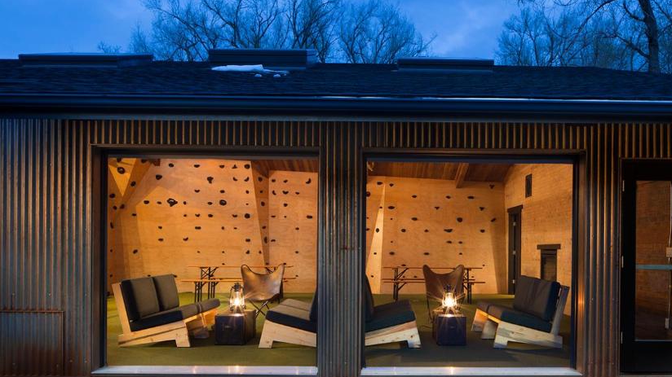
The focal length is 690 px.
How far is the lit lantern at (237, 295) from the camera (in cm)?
839.8
